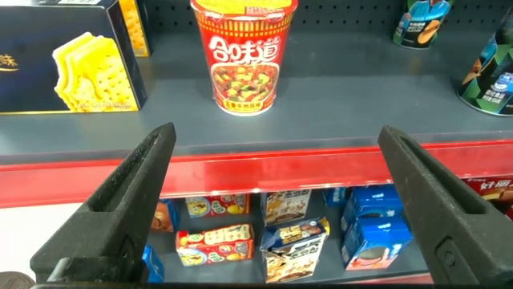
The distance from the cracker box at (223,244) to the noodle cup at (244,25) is 415 mm.
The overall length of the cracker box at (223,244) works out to 147 mm.
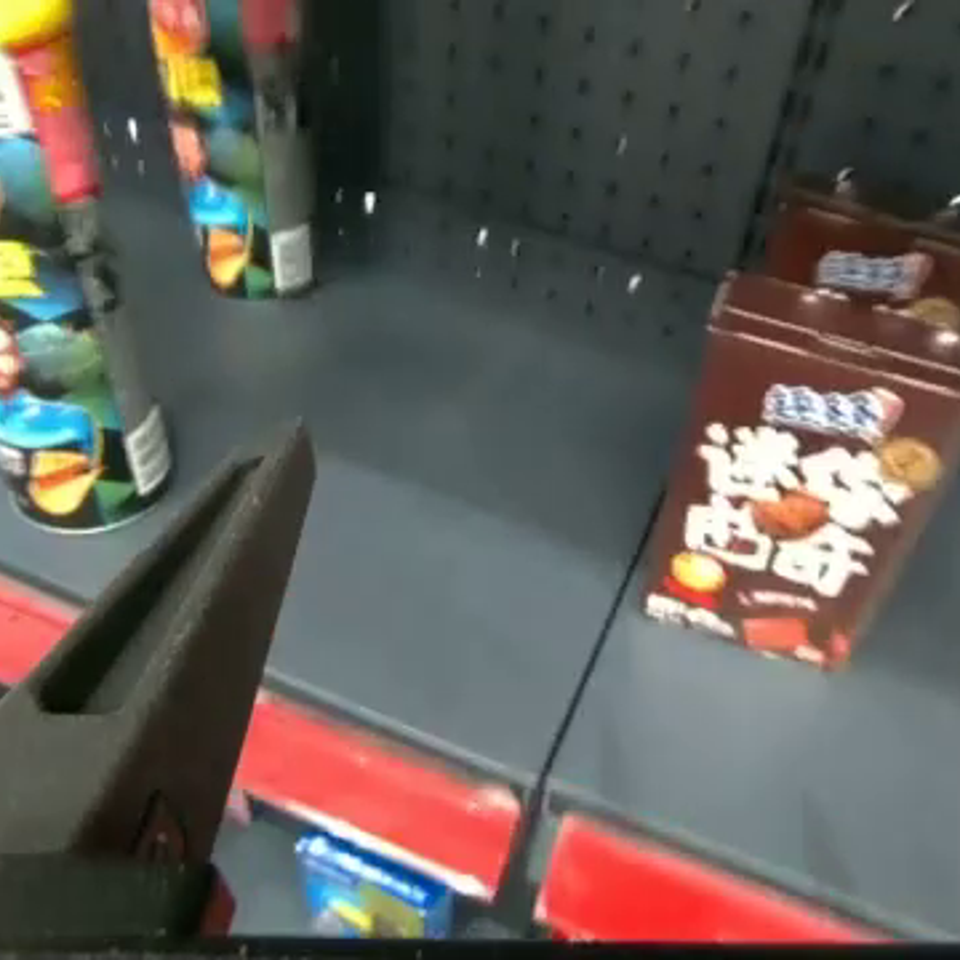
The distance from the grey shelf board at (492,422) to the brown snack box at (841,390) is 212 mm.
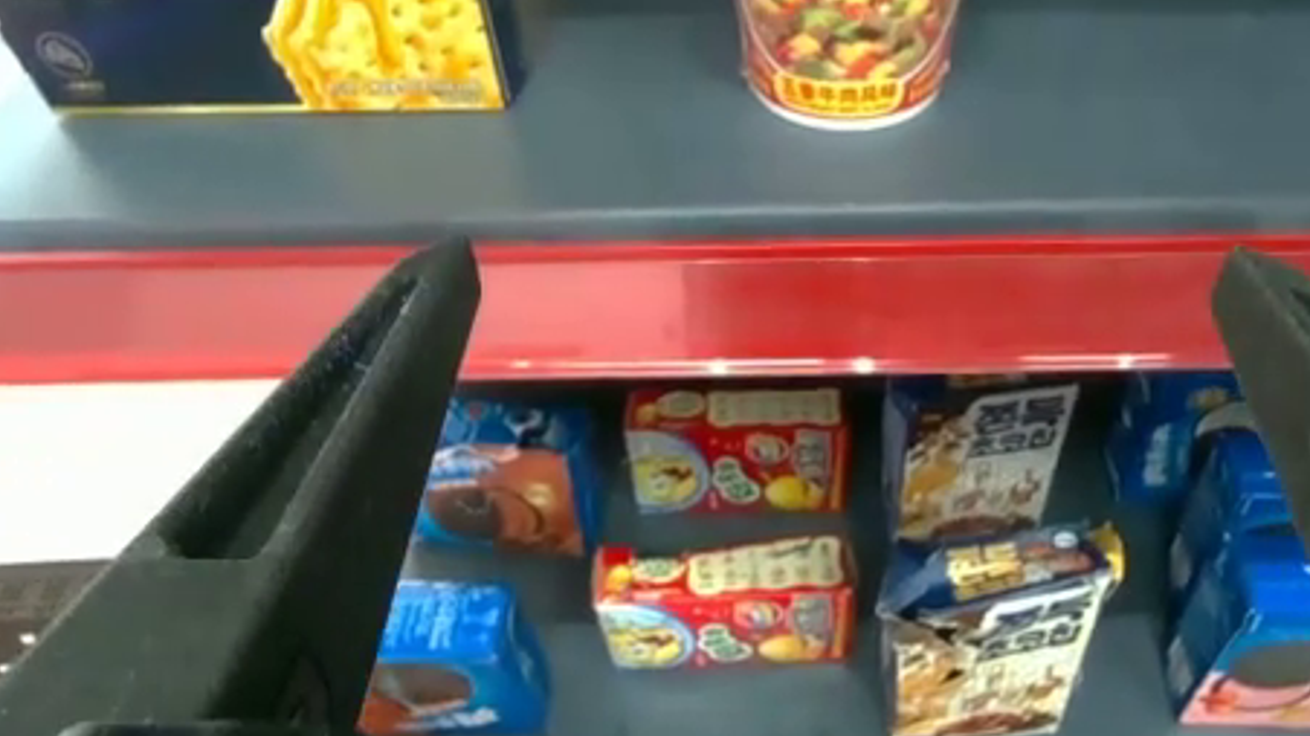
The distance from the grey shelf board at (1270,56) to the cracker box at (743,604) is 380 mm.
